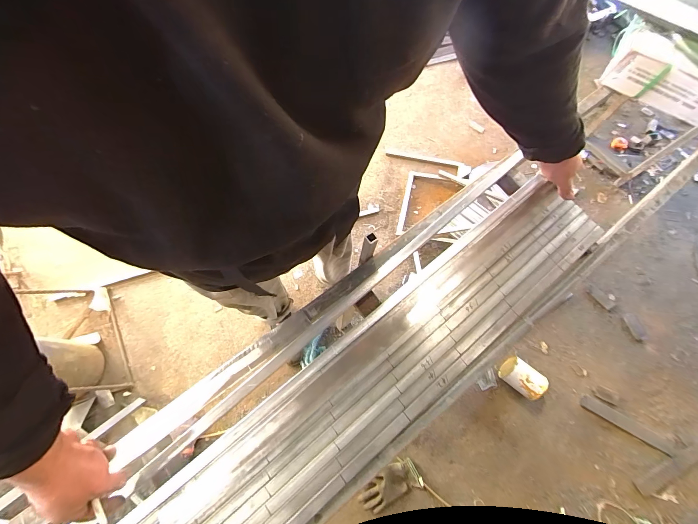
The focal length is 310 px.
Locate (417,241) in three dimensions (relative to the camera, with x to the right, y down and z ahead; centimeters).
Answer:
(14.4, -4.4, 64.4)

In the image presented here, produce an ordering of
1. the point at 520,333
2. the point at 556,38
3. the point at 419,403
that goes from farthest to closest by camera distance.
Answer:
the point at 520,333 > the point at 419,403 > the point at 556,38

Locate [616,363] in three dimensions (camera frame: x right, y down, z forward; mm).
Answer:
(1047, 399, 1198)

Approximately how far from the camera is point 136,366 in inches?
46.63

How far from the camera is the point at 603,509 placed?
1076mm

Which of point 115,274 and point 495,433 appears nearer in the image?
point 495,433

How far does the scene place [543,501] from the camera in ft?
3.57

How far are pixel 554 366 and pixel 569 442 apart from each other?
0.27 m

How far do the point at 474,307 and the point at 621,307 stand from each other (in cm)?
112.5

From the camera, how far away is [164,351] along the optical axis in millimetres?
1212

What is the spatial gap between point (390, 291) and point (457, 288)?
2.347 ft

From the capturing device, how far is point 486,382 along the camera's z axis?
116.9 cm

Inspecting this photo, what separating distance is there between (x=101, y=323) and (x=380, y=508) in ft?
4.08

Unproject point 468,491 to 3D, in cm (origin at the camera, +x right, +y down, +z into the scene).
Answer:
(42.6, 81.6, 108.9)

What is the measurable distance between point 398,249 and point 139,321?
1.16 meters

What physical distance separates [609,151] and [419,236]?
4.044 feet

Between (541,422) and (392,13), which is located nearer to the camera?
(392,13)

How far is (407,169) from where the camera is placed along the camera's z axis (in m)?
1.46

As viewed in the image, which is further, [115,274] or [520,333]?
[115,274]

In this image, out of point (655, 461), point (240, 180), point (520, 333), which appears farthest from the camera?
point (655, 461)

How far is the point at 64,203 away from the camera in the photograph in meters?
0.18

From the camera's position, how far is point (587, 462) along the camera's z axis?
3.662 ft

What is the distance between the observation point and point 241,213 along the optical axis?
0.26 metres
